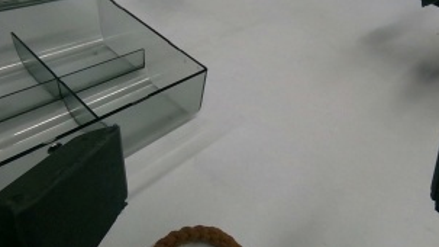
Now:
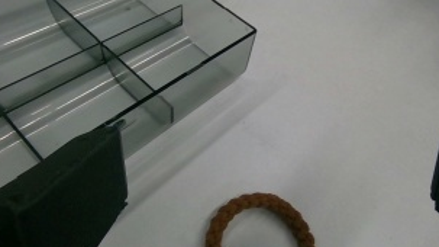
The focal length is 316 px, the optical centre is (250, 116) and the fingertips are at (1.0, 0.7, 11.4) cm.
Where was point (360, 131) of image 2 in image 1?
[314, 169]
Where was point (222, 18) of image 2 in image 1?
[178, 59]
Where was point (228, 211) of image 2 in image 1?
[166, 244]
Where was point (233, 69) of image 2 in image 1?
[187, 106]
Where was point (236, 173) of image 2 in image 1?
[182, 208]
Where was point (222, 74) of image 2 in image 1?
[176, 112]
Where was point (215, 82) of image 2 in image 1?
[169, 119]
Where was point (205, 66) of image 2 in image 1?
[152, 97]
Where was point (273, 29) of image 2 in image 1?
[233, 75]
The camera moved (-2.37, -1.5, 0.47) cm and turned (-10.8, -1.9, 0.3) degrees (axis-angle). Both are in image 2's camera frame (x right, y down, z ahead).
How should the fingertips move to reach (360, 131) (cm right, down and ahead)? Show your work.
In image 1: (314, 169)
Lens distortion: small
Without the rotation = (314, 169) rotated by (10.8, 1.9, -0.3) degrees = (324, 109)
Parallax in x = 324 - 360 = -36 px
Pixels from centre = 324 - 250 = 74 px
Depth = (focal length · move right - pixels from centre · move ahead) / parallax = (316 · (-2.37) - 74 · 0.47) / (-36) = (-748.92 - 34.78) / (-36) = -783.7 / (-36) = 21.8 cm
Right of the camera = (x - centre x) · depth / focal length = (360 - 250) · 21.8 / 316 = 7.6 cm
Down from the camera = (y - centre y) · depth / focal length = (131 - 116) · 21.8 / 316 = 1.0 cm
From the fingertips = (right, down, depth) - fingertips = (7.6, 1.0, 21.8) - (1.0, 0.7, 11.4) = (6.6, 0.3, 10.4) cm
Between the fingers? no
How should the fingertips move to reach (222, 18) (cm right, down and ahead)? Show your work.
In image 1: (178, 59)
Lens distortion: small
Without the rotation = (178, 59) rotated by (10.8, 1.9, -0.3) degrees = (185, -4)
Parallax in x = 185 - 222 = -37 px
Pixels from centre = 185 - 250 = -65 px
Depth = (focal length · move right - pixels from centre · move ahead) / parallax = (316 · (-2.37) - (-65) · 0.47) / (-37) = (-748.92 - (-30.55)) / (-37) = -718.37 / (-37) = 19.4 cm
Right of the camera = (x - centre x) · depth / focal length = (222 - 250) · 19.4 / 316 = -1.7 cm
Down from the camera = (y - centre y) · depth / focal length = (18 - 116) · 19.4 / 316 = -6.0 cm
From the fingertips = (right, down, depth) - fingertips = (-1.7, -6.0, 19.4) - (1.0, 0.7, 11.4) = (-2.7, -6.7, 8.0) cm
Between the fingers? no
